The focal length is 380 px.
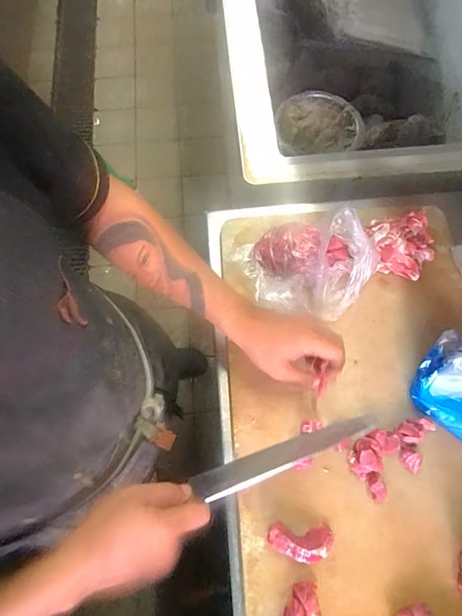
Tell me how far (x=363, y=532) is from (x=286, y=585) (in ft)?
0.357

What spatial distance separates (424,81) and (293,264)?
93.8 centimetres

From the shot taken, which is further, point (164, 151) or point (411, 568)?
point (164, 151)

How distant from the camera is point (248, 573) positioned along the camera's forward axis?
429 millimetres

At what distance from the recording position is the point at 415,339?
527 millimetres

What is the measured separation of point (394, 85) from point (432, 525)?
118.5 cm

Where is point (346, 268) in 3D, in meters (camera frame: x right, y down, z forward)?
(0.165, -0.056, 0.536)

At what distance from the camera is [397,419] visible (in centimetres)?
47.8

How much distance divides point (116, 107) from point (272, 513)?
6.775 feet

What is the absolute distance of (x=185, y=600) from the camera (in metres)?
1.150

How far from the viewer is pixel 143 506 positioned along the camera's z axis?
36.0 centimetres

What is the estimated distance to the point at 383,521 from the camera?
0.452 meters

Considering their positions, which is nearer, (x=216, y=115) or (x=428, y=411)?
(x=428, y=411)

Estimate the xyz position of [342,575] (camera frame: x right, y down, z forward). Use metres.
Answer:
(0.130, 0.310, 0.436)

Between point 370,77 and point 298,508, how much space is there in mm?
1233

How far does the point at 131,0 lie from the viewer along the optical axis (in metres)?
2.152

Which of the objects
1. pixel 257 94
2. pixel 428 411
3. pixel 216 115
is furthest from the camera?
pixel 216 115

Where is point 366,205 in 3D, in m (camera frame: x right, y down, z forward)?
(0.219, -0.167, 0.607)

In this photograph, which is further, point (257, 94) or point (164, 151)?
point (164, 151)

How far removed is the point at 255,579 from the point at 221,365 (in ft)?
0.827

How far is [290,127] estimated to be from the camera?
2.599ft

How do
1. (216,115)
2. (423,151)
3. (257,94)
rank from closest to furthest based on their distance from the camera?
(423,151) → (257,94) → (216,115)

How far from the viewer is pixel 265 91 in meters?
0.789
